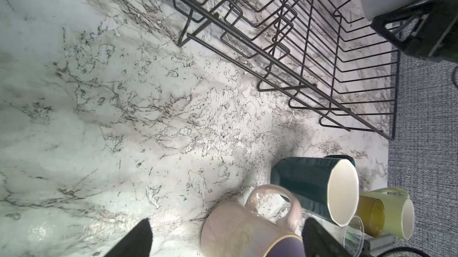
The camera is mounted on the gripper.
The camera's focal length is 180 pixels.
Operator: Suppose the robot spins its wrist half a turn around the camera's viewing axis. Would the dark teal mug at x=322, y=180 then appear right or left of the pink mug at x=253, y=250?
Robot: left
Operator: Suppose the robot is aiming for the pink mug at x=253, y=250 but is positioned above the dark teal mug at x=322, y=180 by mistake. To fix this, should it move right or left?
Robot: left
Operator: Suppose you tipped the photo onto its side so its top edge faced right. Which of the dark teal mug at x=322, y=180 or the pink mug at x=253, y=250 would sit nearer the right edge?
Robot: the dark teal mug
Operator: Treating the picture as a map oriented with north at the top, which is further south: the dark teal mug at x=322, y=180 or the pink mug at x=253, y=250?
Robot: the pink mug
